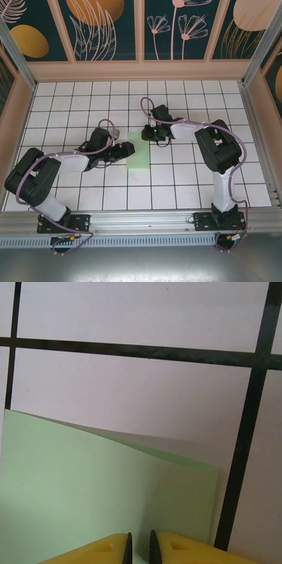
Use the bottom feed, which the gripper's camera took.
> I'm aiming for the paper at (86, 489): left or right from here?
left
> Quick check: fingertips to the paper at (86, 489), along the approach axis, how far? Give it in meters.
0.020 m
